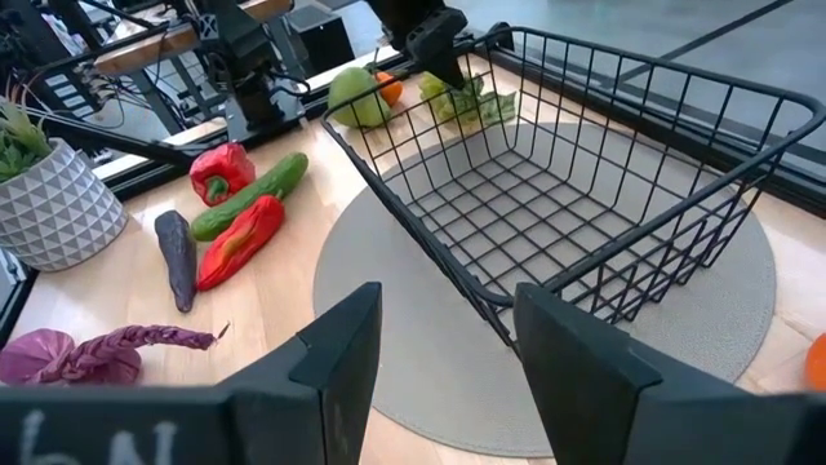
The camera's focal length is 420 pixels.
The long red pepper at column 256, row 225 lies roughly 382 millimetres from the fingertips.
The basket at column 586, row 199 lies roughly 308 millimetres from the fingertips.
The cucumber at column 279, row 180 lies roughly 436 millimetres from the fingertips.
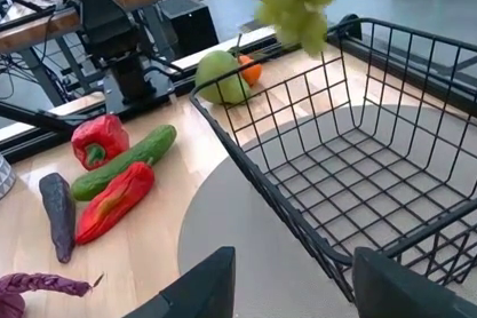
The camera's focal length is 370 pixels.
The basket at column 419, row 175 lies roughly 309 millimetres from the fingertips.
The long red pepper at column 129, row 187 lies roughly 381 millimetres from the fingertips.
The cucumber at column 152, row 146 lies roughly 436 millimetres from the fingertips.
